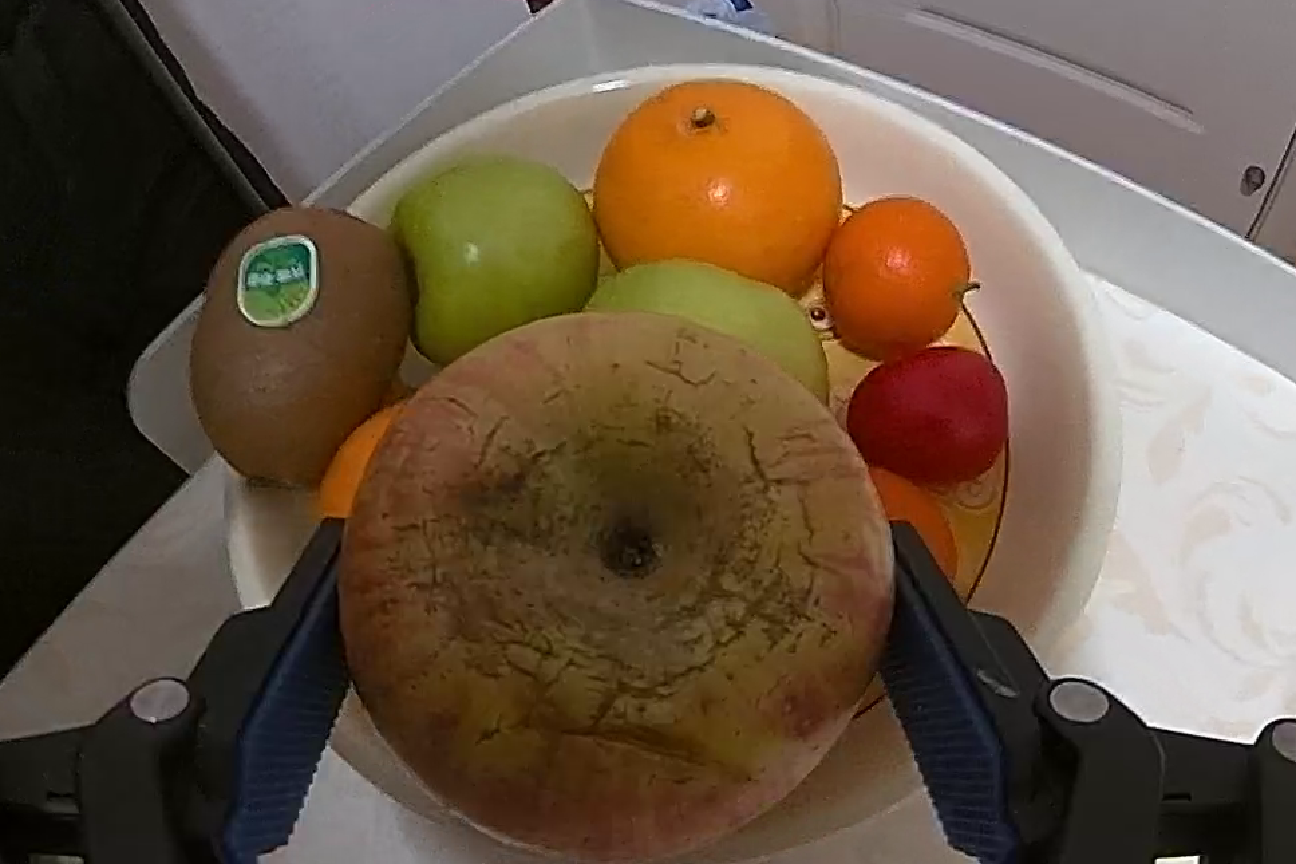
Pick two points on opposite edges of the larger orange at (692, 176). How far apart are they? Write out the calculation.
Actual size ≈ 5.7 cm
Edges: (600, 162), (841, 199)
Size in the image = sqrt((841 - 600)^2 + (199 - 162)^2) = 244 px
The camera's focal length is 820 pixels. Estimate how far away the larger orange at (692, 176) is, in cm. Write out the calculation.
Depth = focal length * actual size / size in the image = 820 * 5.7 / 244 = 19.2 cm
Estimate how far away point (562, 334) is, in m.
0.102
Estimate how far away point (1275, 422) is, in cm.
15.7
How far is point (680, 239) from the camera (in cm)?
18.0
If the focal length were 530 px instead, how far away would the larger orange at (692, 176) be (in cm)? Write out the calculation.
Depth = focal length * actual size / size in the image = 530 * 5.7 / 244 = 12.4 cm
